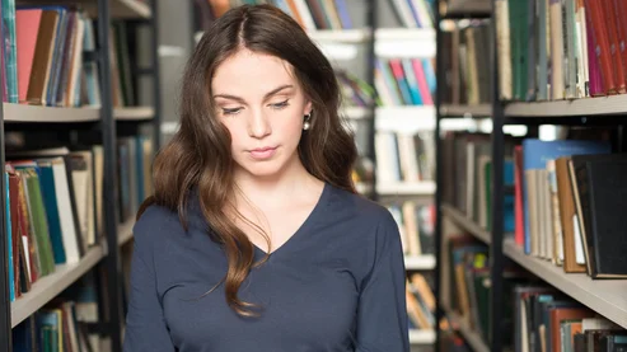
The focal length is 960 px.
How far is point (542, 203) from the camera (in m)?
2.381
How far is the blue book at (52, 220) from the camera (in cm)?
228.9
